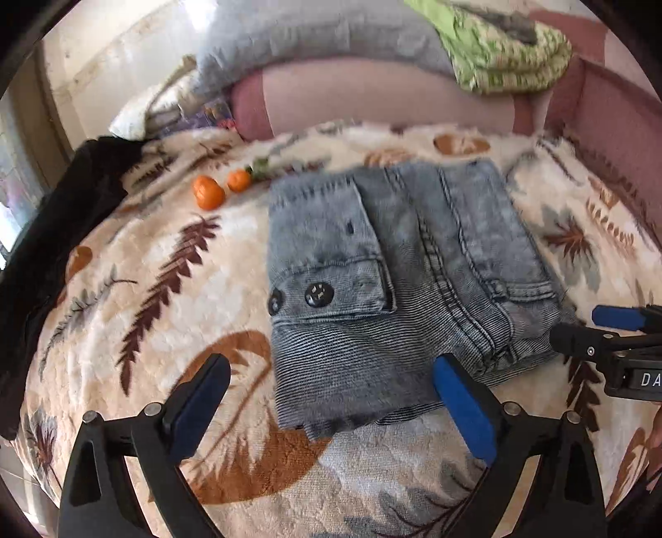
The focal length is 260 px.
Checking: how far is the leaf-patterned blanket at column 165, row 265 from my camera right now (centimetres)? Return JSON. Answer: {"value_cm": 24.8}
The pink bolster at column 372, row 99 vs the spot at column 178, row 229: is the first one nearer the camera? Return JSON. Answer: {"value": false}
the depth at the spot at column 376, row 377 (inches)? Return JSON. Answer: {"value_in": 4.3}
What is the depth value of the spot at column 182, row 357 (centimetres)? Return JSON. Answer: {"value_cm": 17.5}
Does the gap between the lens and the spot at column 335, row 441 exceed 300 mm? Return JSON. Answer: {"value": false}
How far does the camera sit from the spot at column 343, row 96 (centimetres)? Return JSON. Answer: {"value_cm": 44.3}
